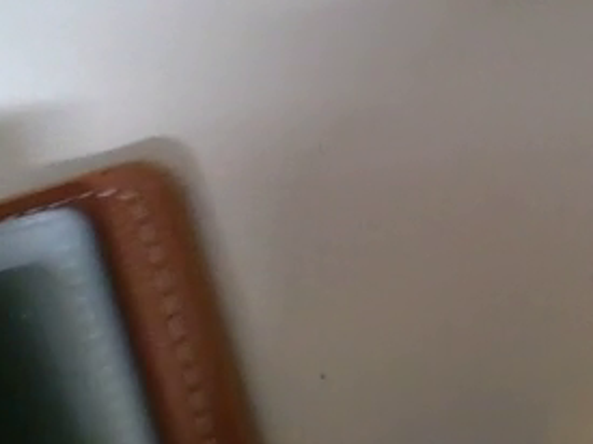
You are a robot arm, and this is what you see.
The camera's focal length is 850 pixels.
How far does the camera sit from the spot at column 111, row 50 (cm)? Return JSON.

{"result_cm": 10.0}

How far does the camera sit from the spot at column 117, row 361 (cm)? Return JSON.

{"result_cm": 10.0}

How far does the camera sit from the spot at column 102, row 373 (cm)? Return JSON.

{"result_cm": 10.0}

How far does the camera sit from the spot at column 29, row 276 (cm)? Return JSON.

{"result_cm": 10.0}

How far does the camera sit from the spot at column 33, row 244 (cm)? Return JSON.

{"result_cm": 10.0}

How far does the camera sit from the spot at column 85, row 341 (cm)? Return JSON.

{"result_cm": 10.0}

